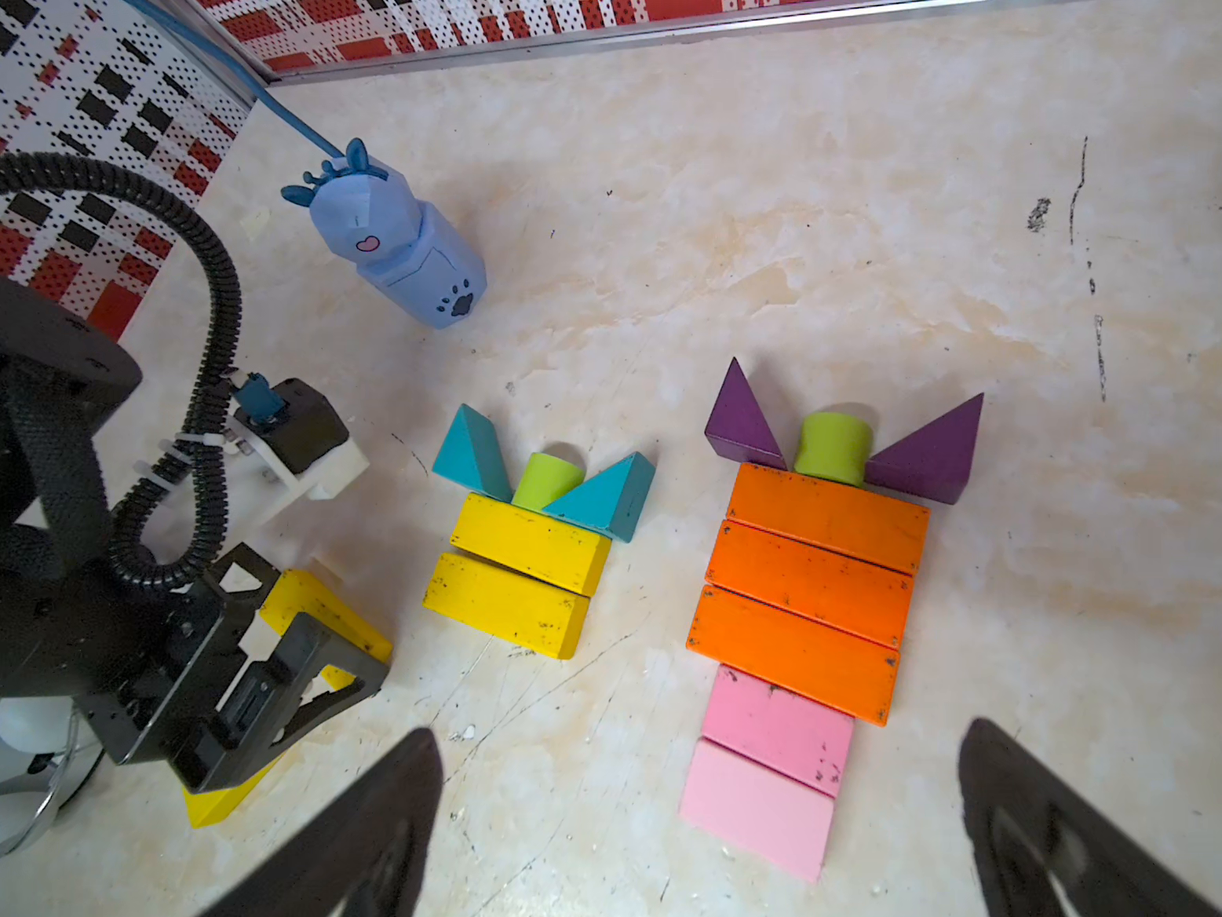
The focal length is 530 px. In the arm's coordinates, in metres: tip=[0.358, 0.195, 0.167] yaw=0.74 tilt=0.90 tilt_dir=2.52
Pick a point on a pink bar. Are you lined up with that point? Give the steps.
Pink bar: pixel (777, 728)
Spot straight below the gripper: (780, 736)
Gap right in the image ≈ 0.000 m
Gap up in the image ≈ 0.003 m
Image right, in the arm's axes = (cos(yaw), sin(yaw)) = (cos(0.74), sin(0.74)) = (0.738, 0.674)
Image up, in the arm's axes = (-sin(yaw), cos(yaw)) = (-0.674, 0.738)
Move = gap right * image right + gap up * image up = 0.000 * (0.738, 0.674) + 0.003 * (-0.674, 0.738) = (-0.002, 0.002) m
Target = tip + move = (0.358, 0.195) + (-0.002, 0.002) = (0.356, 0.197) m
Distance to move = sqrt((-0.002)^2 + 0.002^2) = 0.003 m
Lined up (within 0.02 m)? 0.003 < 0.02, so yes
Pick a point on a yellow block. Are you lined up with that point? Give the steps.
Yellow block: pixel (494, 600)
Spot straight below the gripper: (780, 736)
Gap right in the image ≈ -0.144 m
Gap up in the image ≈ 0.059 m
Image right, in the arm's axes = (cos(yaw), sin(yaw)) = (cos(0.74), sin(0.74)) = (0.738, 0.674)
Image up, in the arm's axes = (-sin(yaw), cos(yaw)) = (-0.674, 0.738)
Move = gap right * image right + gap up * image up = -0.144 * (0.738, 0.674) + 0.059 * (-0.674, 0.738) = (-0.146, -0.054) m
Target = tip + move = (0.358, 0.195) + (-0.146, -0.054) = (0.212, 0.141) m
Distance to move = sqrt((-0.146)^2 + (-0.054)^2) = 0.156 m
Lined up (within 0.02 m)? 0.156 >= 0.02, so no
